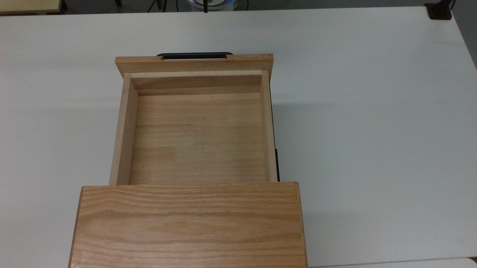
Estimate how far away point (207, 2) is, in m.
0.662
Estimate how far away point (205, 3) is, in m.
0.658
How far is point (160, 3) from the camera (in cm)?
66.7
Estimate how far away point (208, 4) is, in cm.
66.5
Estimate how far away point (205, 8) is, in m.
0.669
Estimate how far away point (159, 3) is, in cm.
66.5
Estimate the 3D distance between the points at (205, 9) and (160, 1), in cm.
9.0
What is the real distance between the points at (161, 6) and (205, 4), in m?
0.092
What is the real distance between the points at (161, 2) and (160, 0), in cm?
2.1
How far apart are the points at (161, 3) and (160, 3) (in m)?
0.005
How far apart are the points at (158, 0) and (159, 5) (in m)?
0.012
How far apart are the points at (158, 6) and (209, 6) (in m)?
0.102
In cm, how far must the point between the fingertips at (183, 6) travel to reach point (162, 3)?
4.3
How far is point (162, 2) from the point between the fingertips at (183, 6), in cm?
4.3
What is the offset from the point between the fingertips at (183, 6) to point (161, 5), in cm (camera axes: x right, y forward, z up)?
-4.3, -0.7, 0.1
